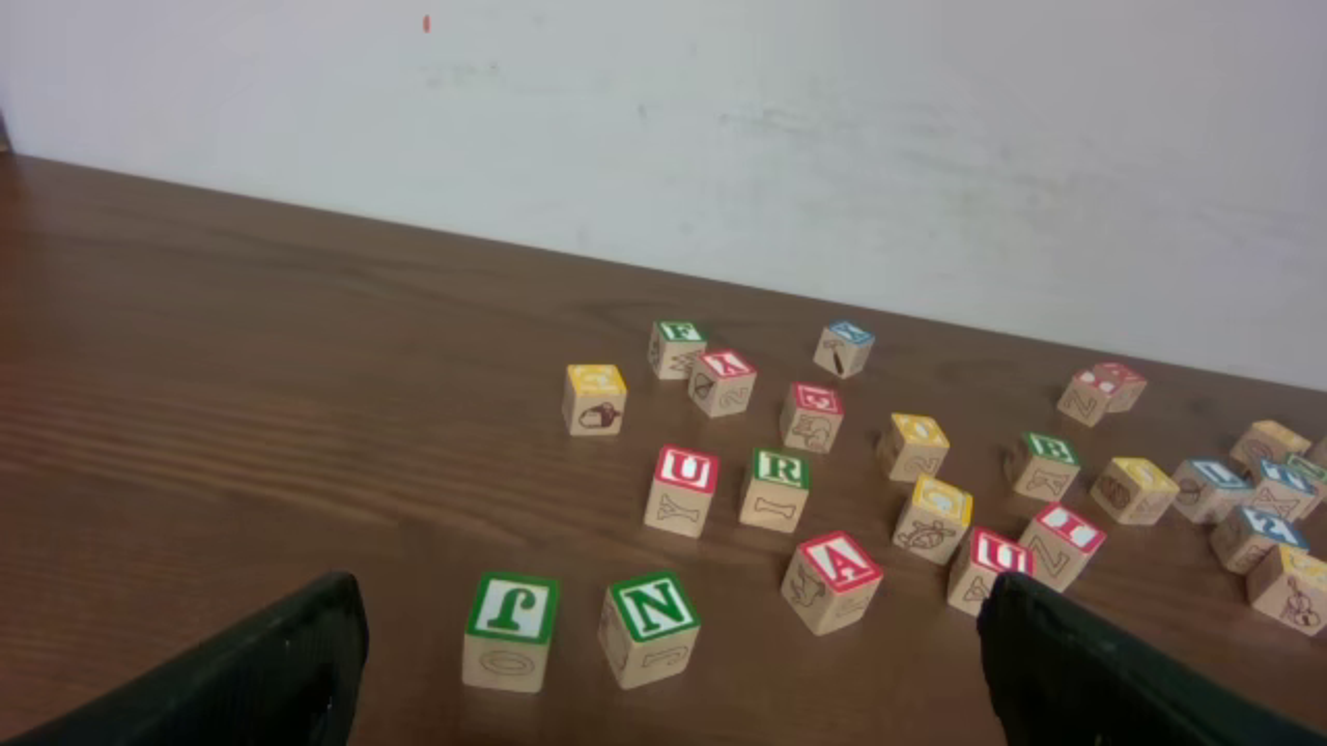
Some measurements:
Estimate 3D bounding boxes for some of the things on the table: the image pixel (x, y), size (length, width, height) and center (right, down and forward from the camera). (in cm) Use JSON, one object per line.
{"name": "wooden alphabet block", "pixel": [509, 630], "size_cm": [3.0, 2.8, 3.1], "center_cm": [-5.8, 10.1, 25.6]}
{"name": "wooden alphabet block", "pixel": [647, 630], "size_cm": [3.4, 2.9, 3.0], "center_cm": [-0.9, 10.5, 26.7]}
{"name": "wooden alphabet block", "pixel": [830, 581], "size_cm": [3.1, 3.0, 3.0], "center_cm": [7.6, 9.9, 30.7]}
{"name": "wooden alphabet block", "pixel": [683, 488], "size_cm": [3.0, 2.8, 3.1], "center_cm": [0.9, 6.2, 34.2]}

